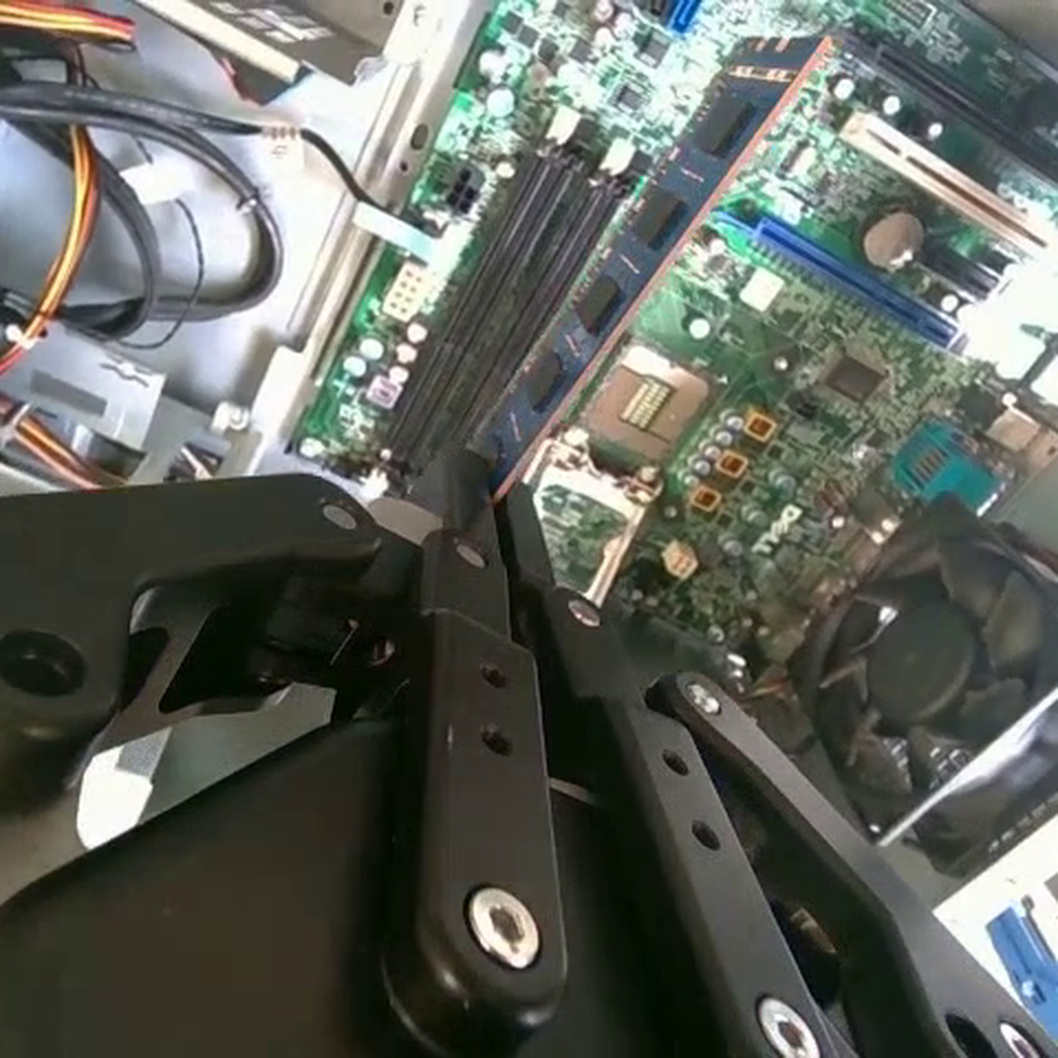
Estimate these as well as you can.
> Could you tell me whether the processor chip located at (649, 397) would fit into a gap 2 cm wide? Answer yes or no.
No.
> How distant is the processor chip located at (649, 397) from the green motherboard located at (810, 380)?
I get 6.3 cm.
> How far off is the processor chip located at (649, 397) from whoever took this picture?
That's 34.8 cm.
